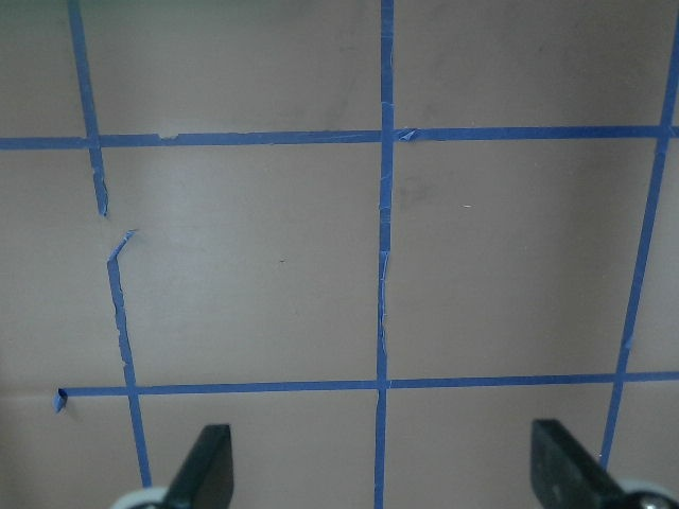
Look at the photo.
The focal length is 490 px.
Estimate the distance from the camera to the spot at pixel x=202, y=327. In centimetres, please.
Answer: 45.8 centimeters
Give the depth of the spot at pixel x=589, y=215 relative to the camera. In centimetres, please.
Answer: 43.6 centimeters
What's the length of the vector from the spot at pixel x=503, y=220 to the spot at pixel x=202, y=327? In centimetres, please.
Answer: 29.0 centimeters
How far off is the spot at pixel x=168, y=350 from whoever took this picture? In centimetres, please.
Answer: 46.4 centimeters
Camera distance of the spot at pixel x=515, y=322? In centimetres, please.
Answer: 46.6 centimeters
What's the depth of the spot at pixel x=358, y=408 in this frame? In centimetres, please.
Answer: 49.0 centimeters
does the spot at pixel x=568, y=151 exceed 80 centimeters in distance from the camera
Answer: No
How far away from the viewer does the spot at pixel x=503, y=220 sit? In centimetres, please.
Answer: 43.5 centimeters
